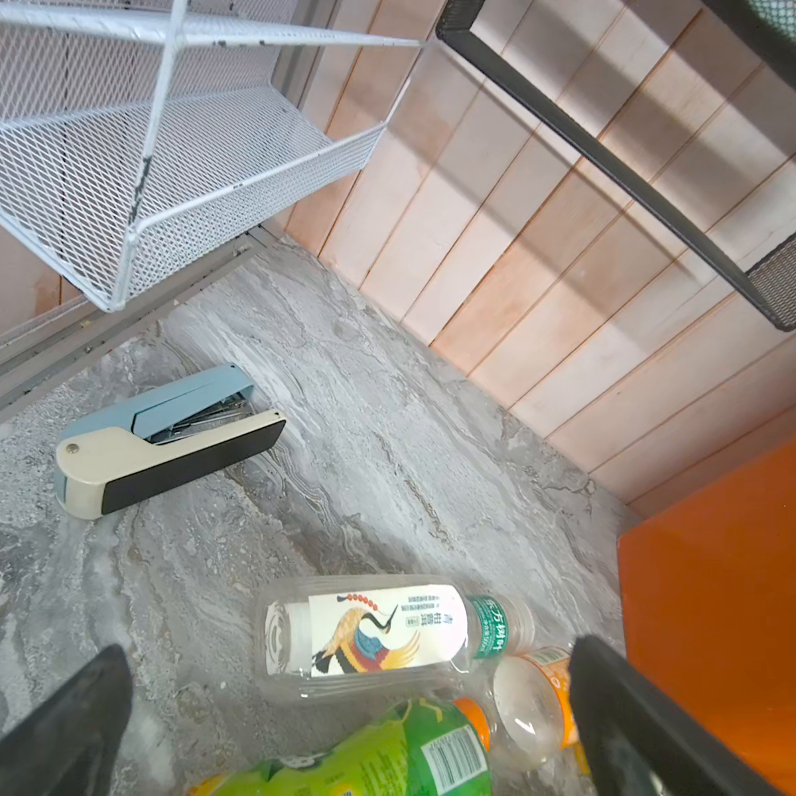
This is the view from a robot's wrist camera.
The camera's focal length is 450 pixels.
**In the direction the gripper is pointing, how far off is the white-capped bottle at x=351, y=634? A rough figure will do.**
around 11 centimeters

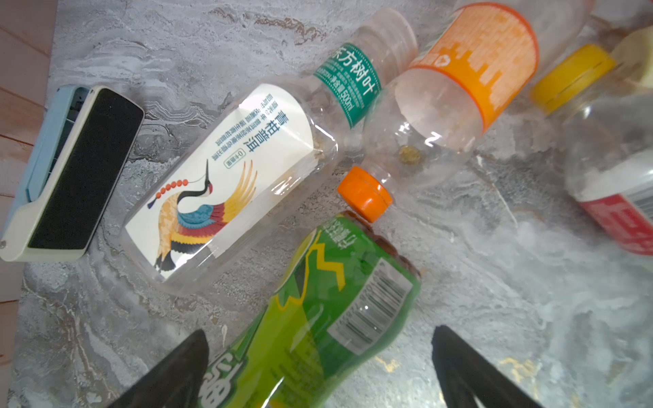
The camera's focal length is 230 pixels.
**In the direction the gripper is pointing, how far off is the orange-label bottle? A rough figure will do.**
around 6 centimeters

